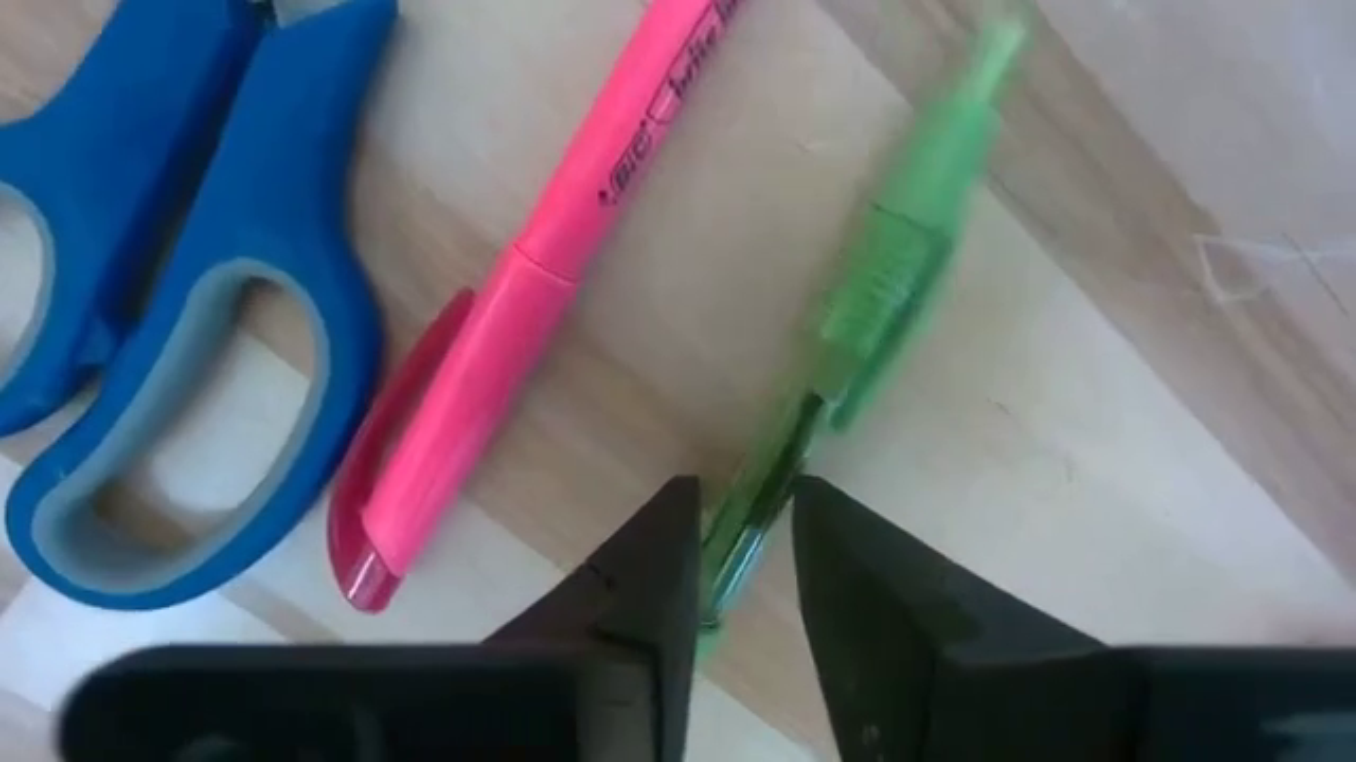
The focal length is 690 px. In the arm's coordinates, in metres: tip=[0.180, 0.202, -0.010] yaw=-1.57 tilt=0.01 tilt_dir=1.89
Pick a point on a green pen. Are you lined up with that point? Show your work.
Green pen: pixel (880, 318)
Where the gripper would land: (747, 502)
Error right in the image ~ 0.018 m
Error up in the image ~ 0.030 m
Image right, in the arm's axes = (cos(yaw), sin(yaw)) = (cos(-1.57), sin(-1.57)) = (0.001, -1.000)
Image up, in the arm's axes = (-sin(yaw), cos(yaw)) = (1.000, 0.001)
Move = error right * image right + error up * image up = 0.018 * (0.001, -1.000) + 0.030 * (1.000, 0.001) = (0.030, -0.018) m
Goal = tip + move = (0.180, 0.202) + (0.030, -0.018) = (0.210, 0.184) m
Length of the move = sqrt(0.030**2 + (-0.018)**2) = 0.035 m
Lined up (within 0.02 m)? 0.035 >= 0.02, so no
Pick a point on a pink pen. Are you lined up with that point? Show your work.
Pink pen: pixel (539, 276)
Where the gripper would land: (747, 502)
Error right in the image ~ -0.030 m
Error up in the image ~ 0.036 m
Image right, in the arm's axes = (cos(yaw), sin(yaw)) = (cos(-1.57), sin(-1.57)) = (0.001, -1.000)
Image up, in the arm's axes = (-sin(yaw), cos(yaw)) = (1.000, 0.001)
Move = error right * image right + error up * image up = -0.030 * (0.001, -1.000) + 0.036 * (1.000, 0.001) = (0.036, 0.030) m
Goal = tip + move = (0.180, 0.202) + (0.036, 0.030) = (0.216, 0.232) m
Length of the move = sqrt(0.036**2 + 0.030**2) = 0.047 m
Lined up (within 0.02 m)? 0.047 >= 0.02, so no
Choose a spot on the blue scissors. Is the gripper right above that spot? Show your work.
Blue scissors: pixel (157, 318)
Where the gripper would land: (747, 502)
Error right in the image ~ -0.083 m
Error up in the image ~ 0.030 m
Image right, in the arm's axes = (cos(yaw), sin(yaw)) = (cos(-1.57), sin(-1.57)) = (0.001, -1.000)
Image up, in the arm's axes = (-sin(yaw), cos(yaw)) = (1.000, 0.001)
Move = error right * image right + error up * image up = -0.083 * (0.001, -1.000) + 0.030 * (1.000, 0.001) = (0.030, 0.083) m
Goal = tip + move = (0.180, 0.202) + (0.030, 0.083) = (0.210, 0.285) m
Length of the move = sqrt(0.030**2 + 0.083**2) = 0.088 m
Lined up (within 0.02 m)? 0.088 >= 0.02, so no
